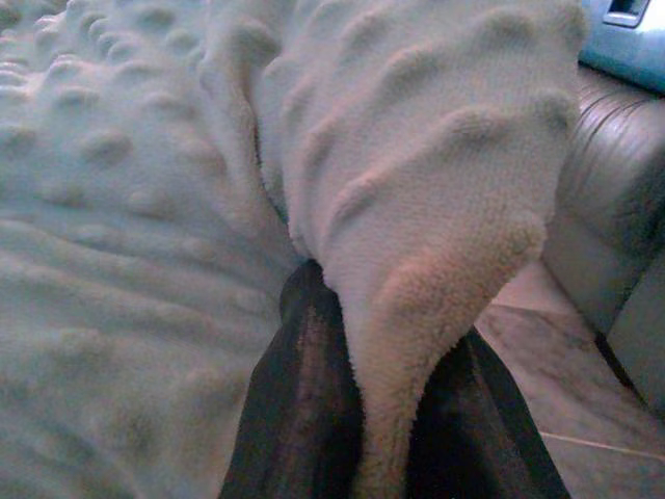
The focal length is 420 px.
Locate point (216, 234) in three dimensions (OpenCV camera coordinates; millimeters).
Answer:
(-26, -2, 95)

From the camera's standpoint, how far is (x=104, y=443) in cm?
7.3

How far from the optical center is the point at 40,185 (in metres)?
0.098

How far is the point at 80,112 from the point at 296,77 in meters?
0.057

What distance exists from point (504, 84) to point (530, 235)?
0.024 metres

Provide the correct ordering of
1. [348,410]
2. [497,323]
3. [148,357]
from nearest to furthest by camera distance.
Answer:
1. [348,410]
2. [148,357]
3. [497,323]

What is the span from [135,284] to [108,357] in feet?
0.057

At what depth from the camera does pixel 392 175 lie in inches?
2.45

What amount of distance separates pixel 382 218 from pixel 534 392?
802 millimetres

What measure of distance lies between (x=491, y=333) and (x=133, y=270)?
0.851 metres

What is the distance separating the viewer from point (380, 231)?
6.1 centimetres

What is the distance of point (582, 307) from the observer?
2.667 ft

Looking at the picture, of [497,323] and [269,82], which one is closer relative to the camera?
[269,82]

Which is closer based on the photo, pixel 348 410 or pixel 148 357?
pixel 348 410

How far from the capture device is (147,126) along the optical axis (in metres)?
0.100

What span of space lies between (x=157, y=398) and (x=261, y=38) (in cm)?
8.4

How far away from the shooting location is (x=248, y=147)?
0.096 m

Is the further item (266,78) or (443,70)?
(266,78)

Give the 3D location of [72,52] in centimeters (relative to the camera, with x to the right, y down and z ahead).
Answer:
(-8.0, -6.0, 12.9)

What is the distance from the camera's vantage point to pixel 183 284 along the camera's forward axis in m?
0.094

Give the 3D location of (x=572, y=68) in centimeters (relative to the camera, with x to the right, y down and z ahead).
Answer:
(3.9, -2.9, 6.9)

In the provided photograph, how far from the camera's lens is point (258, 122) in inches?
3.75

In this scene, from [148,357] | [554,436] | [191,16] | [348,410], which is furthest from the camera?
[554,436]
